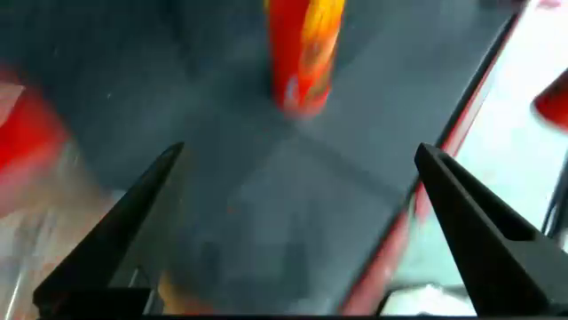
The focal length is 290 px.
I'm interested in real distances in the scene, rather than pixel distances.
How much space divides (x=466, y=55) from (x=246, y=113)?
11.96 inches

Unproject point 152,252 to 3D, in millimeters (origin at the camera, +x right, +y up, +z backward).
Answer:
(-39, -25, -87)

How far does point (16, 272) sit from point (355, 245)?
233 mm

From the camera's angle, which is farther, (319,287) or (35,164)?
(319,287)

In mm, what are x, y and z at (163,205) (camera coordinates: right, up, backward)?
(-39, -13, -96)

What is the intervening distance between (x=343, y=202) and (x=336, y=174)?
31mm

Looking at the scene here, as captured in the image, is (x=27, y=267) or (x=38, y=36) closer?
(x=27, y=267)

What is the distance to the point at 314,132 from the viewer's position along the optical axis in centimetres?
33.0

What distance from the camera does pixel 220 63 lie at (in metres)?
0.393

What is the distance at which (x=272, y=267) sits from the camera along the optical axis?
25.8 centimetres

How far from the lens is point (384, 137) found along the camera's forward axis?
0.323 m

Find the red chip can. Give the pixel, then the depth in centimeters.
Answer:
[305, 53], 27.3 centimeters

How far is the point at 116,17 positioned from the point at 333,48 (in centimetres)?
20.6

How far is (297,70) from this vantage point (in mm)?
291

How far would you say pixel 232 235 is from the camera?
10.82 inches

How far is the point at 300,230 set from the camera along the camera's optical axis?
0.275 m

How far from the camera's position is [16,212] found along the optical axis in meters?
0.156

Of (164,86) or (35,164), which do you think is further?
(164,86)
